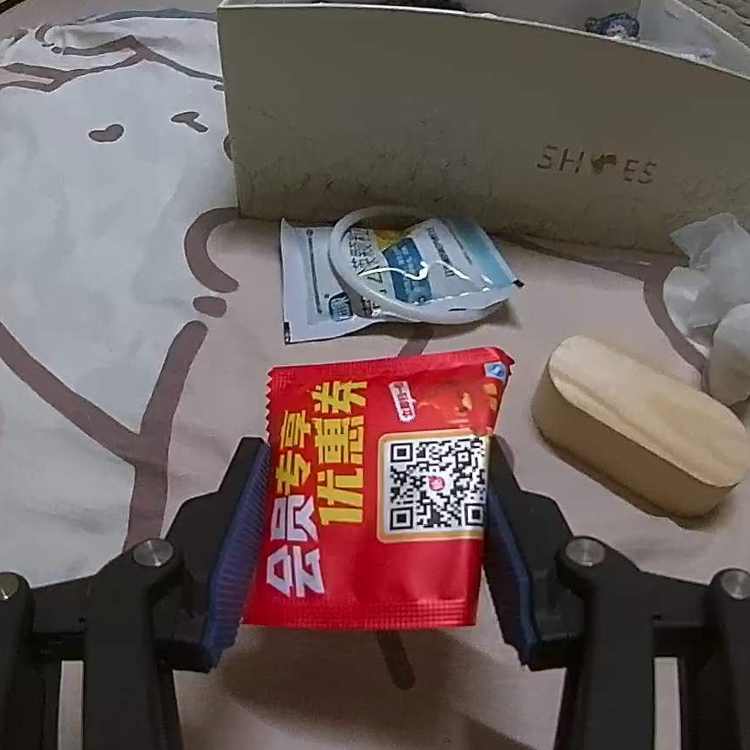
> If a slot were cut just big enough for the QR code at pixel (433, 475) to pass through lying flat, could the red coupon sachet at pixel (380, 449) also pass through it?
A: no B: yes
A: no
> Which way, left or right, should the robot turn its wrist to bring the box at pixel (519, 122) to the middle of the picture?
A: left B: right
B: right
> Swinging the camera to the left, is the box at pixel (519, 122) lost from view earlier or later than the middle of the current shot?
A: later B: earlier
B: earlier
